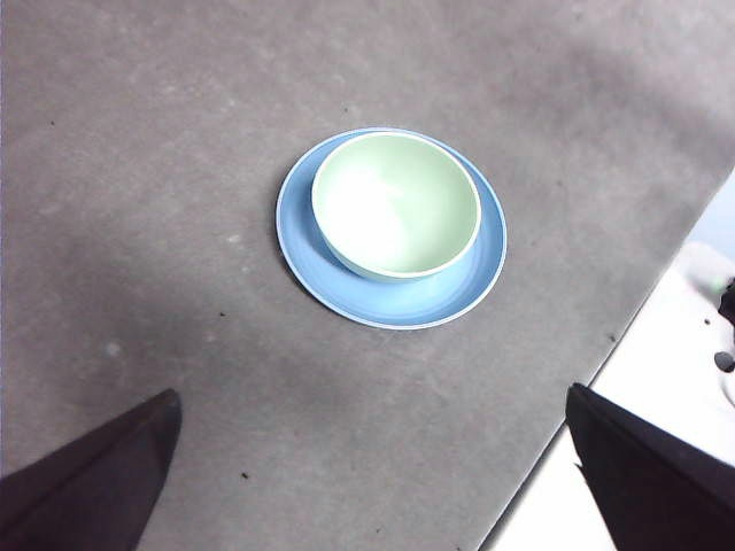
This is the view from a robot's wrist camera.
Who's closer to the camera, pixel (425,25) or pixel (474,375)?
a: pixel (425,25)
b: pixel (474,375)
b
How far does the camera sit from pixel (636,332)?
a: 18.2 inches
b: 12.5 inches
a
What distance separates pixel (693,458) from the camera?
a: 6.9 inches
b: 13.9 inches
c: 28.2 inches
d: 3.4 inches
d
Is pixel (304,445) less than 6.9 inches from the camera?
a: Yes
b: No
b
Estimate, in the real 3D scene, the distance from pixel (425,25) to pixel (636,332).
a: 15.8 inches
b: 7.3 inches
a
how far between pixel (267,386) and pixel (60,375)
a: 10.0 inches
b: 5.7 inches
b
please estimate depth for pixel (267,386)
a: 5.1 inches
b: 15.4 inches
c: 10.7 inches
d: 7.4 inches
b
